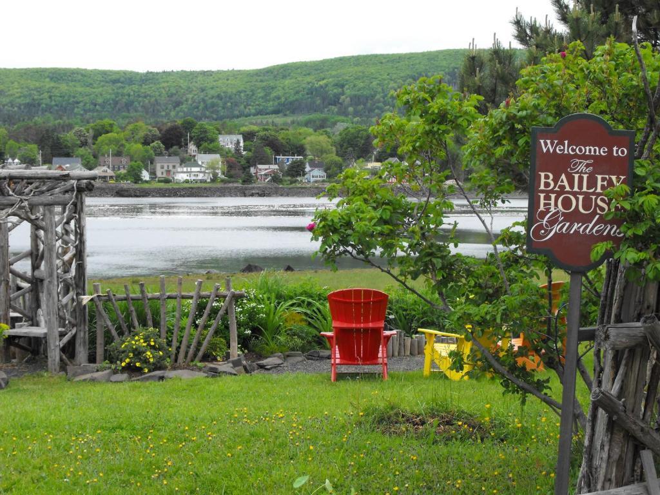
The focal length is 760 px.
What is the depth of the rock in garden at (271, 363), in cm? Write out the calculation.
Edge pixels: (257, 366), (282, 359)
Actual span ≈ 33.7 cm
Apparent span = √((282 − 257)² + (366 − 359)²) = 26 px
Depth = focal length × actual span / apparent span = 760 × 33.7 / 26 = 985.1 cm
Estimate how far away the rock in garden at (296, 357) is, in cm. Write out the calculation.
Edge pixels: (284, 360), (305, 358)
Actual span ≈ 29.8 cm
Apparent span = √((305 − 284)² + (360 − 358)²) = 21 px
Depth = focal length × actual span / apparent span = 760 × 29.8 / 21 = 1078.5 cm
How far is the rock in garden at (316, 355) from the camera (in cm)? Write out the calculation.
Edge pixels: (304, 355), (330, 354)
Actual span ≈ 35.8 cm
Apparent span = √((330 − 304)² + (355 − 354)²) = 26 px
Depth = focal length × actual span / apparent span = 760 × 35.8 / 26 = 1046.5 cm
